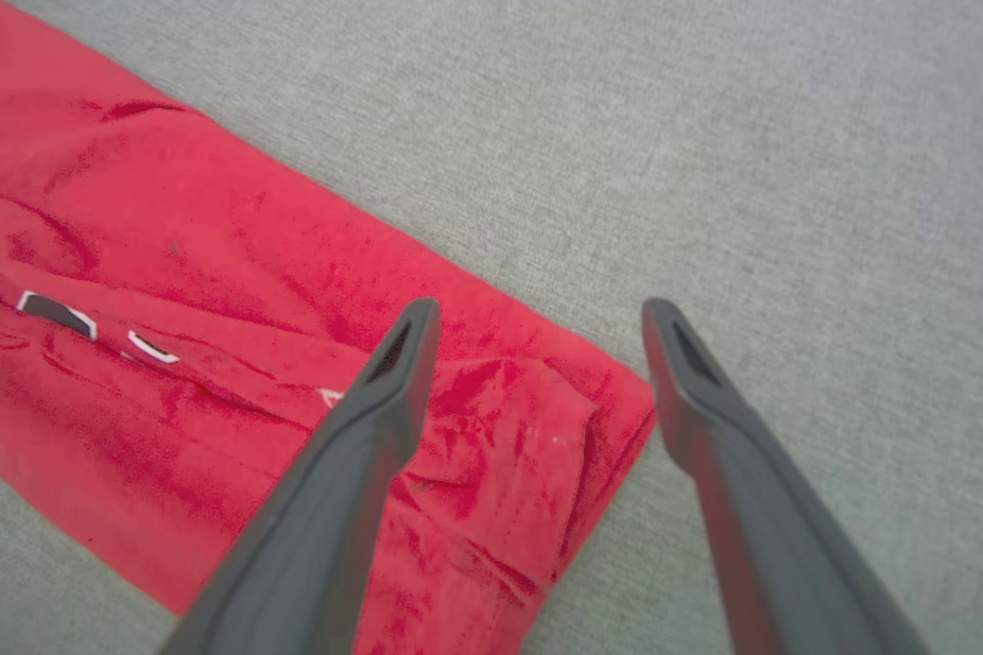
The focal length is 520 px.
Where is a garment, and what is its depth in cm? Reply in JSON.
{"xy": [173, 332], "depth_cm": 17.5}
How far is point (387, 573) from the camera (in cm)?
15.0
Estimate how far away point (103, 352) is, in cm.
17.7
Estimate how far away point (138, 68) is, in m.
0.226
